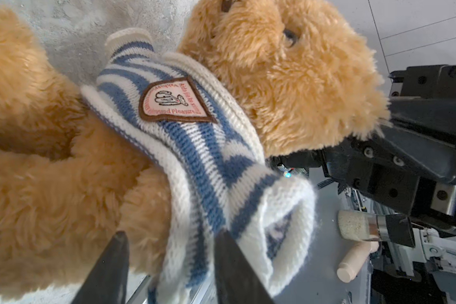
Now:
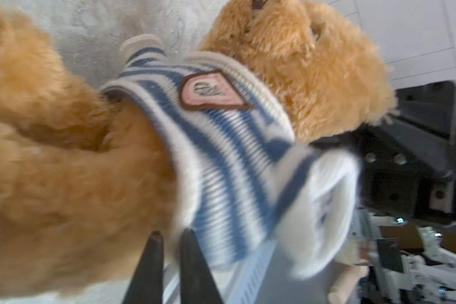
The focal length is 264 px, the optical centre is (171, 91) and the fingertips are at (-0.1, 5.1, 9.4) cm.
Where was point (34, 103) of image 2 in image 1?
[6, 105]
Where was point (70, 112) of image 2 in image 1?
[44, 116]
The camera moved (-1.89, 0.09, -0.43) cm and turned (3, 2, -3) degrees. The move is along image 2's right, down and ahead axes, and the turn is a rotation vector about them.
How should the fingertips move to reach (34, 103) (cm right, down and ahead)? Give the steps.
In image 1: (6, 105)
Lens distortion: small
Without the rotation = (6, 105) rotated by (-3, -2, 3) degrees = (-9, 110)
Shift in x = -9 − 34 = -43 px
Pixels from centre = -9 − 171 = -180 px
Depth = (focal length × move right − pixels from centre × move ahead) ÷ shift = (264 × (-1.89) − (-180) × (-0.43)) ÷ (-43) = (-498.96 − 77.4) ÷ (-43) = -576.36 ÷ (-43) = 13.4 cm
Right of the camera = (x − centre x) × depth ÷ focal length = (34 − 171) × 13.4 ÷ 264 = -7.0 cm
Down from the camera = (y − centre y) × depth ÷ focal length = (103 − 91) × 13.4 ÷ 264 = 0.6 cm
From the fingertips = (right, down, depth) − fingertips = (-7.0, 0.6, 13.4) − (-0.1, 5.1, 9.4) = (-6.9, -4.5, 4.0) cm
Between the fingers? no
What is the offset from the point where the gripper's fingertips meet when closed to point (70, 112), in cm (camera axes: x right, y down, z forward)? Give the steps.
In image 1: (44, 116)
Lens distortion: small
Without the rotation = (44, 116) rotated by (-3, -2, 3) degrees = (30, 123)
Shift in x = 30 − 70 = -40 px
Pixels from centre = 30 − 171 = -141 px
Depth = (focal length × move right − pixels from centre × move ahead) ÷ shift = (264 × (-1.89) − (-141) × (-0.43)) ÷ (-40) = (-498.96 − 60.63) ÷ (-40) = -559.59 ÷ (-40) = 14.0 cm
Right of the camera = (x − centre x) × depth ÷ focal length = (70 − 171) × 14.0 ÷ 264 = -5.4 cm
Down from the camera = (y − centre y) × depth ÷ focal length = (112 − 91) × 14.0 ÷ 264 = 1.1 cm
From the fingertips = (right, down, depth) − fingertips = (-5.4, 1.1, 14.0) − (-0.1, 5.1, 9.4) = (-5.3, -4.0, 4.6) cm
Between the fingers? no
